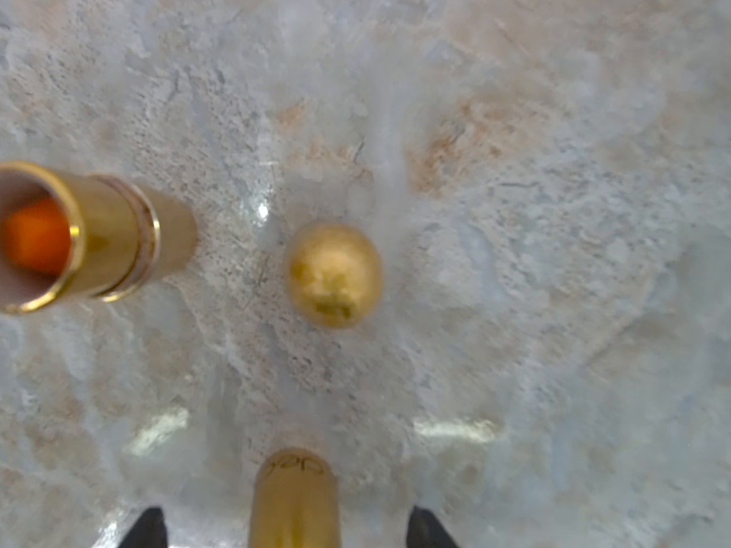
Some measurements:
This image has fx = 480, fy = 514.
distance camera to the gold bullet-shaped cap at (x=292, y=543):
8.4 centimetres
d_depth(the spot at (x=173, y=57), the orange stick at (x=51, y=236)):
5.2 centimetres
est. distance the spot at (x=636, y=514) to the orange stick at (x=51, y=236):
13.6 centimetres
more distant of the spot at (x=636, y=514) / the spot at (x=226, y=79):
the spot at (x=636, y=514)
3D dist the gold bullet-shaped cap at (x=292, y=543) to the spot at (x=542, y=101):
10.1 centimetres
